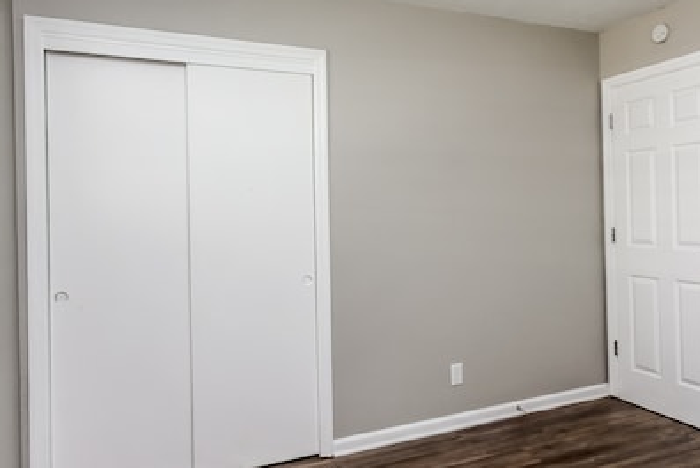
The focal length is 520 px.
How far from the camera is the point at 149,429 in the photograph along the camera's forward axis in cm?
250

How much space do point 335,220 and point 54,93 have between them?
140 cm

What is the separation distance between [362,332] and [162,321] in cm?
102

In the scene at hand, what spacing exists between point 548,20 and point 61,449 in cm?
350

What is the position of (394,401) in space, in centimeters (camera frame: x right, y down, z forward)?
(26, 94, 291)

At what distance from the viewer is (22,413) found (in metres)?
2.25

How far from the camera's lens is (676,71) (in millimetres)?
2879

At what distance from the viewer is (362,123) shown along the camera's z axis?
2812 mm

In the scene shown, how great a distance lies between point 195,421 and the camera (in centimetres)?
256

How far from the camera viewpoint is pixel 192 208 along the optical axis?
2516 mm

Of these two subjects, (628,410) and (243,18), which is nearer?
(243,18)

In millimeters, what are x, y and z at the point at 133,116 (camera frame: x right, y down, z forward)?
(-993, -548, 2444)

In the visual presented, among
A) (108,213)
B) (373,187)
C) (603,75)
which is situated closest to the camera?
(108,213)

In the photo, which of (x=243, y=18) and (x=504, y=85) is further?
(x=504, y=85)

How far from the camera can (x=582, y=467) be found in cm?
251

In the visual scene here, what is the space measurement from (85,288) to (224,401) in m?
0.83

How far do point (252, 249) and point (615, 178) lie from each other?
240 centimetres

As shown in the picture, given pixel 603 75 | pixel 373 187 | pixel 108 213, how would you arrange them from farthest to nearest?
pixel 603 75, pixel 373 187, pixel 108 213

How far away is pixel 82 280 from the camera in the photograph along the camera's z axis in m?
2.38

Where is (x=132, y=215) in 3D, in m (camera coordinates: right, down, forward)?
(-0.99, -0.09, 2.44)

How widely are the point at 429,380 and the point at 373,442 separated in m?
0.47

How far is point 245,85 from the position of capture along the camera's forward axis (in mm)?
2595
